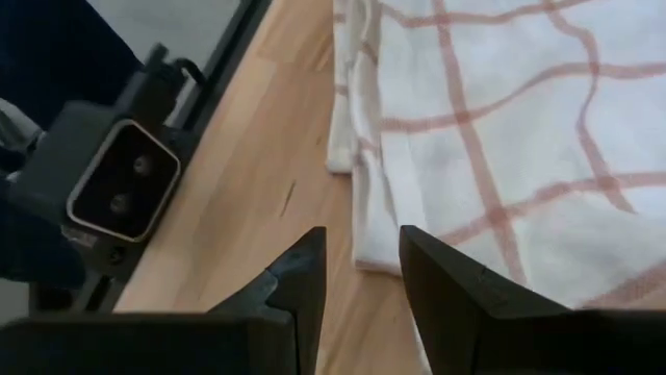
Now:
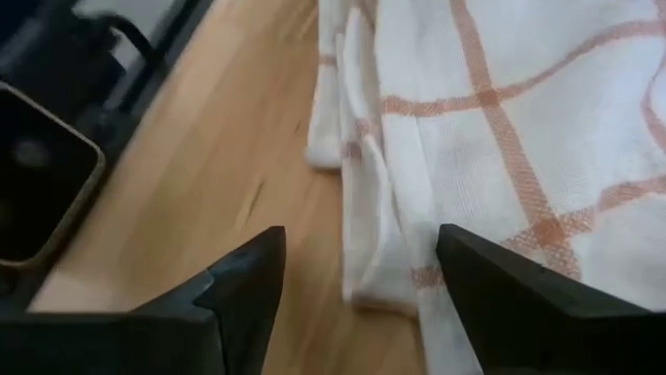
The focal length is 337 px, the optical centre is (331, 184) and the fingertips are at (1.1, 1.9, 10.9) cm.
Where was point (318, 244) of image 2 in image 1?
[335, 227]
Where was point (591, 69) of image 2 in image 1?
[540, 97]
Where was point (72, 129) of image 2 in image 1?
[165, 148]
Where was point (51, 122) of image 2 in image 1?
[153, 143]
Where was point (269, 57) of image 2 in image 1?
[296, 86]
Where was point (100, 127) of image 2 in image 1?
[174, 142]
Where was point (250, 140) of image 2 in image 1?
[283, 151]
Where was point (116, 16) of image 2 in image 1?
[184, 59]
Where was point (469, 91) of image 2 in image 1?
[449, 112]
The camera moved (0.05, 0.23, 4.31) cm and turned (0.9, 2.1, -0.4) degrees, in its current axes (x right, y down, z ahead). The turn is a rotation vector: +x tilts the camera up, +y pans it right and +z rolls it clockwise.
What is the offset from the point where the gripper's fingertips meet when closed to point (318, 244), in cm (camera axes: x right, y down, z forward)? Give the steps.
Same point in image 1: (335, 227)
Lens distortion: small
With the camera's turn undone = (335, 227) rotated by (-0.9, -2.1, 0.4) degrees = (322, 232)
Parallax in y = 232 − 244 = -12 px
Pixels from centre = 232 − 184 = 48 px
Depth = (focal length × move down − pixels from centre × move ahead) / parallax = (337 × 0.23 − 48 × 4.31) / (-12) = (77.51 − 206.88) / (-12) = -129.37 / (-12) = 10.8 cm
Right of the camera = (x − centre x) × depth / focal length = (318 − 331) × 10.8 / 337 = -0.4 cm
Down from the camera = (y − centre y) × depth / focal length = (244 − 184) × 10.8 / 337 = 1.9 cm
Offset = (right, down, depth) − fingertips = (-0.4, 1.9, 10.8) − (1.1, 1.9, 10.9) = (-1.5, 0.0, -0.1) cm
If I closed now, would that point be between the fingertips? yes
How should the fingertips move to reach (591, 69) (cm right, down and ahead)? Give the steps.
Same point in image 1: (540, 97)
Lens distortion: small
With the camera's turn undone = (540, 97) rotated by (-0.9, -2.1, 0.4) degrees = (523, 106)
Parallax in x = 523 − 591 = -68 px
Pixels from centre = 523 − 331 = 192 px
Depth = (focal length × move right − pixels from centre × move ahead) / parallax = (337 × 0.05 − 192 × 4.31) / (-68) = (16.85 − 827.52) / (-68) = -810.67 / (-68) = 11.9 cm
Right of the camera ≈ 9.4 cm
Down from the camera ≈ -4.1 cm
Offset = (right, down, depth) − fingertips = (9.4, -4.1, 11.9) − (1.1, 1.9, 10.9) = (8.3, -6.0, 1.0) cm
If I closed now, would that point be between the fingertips? no
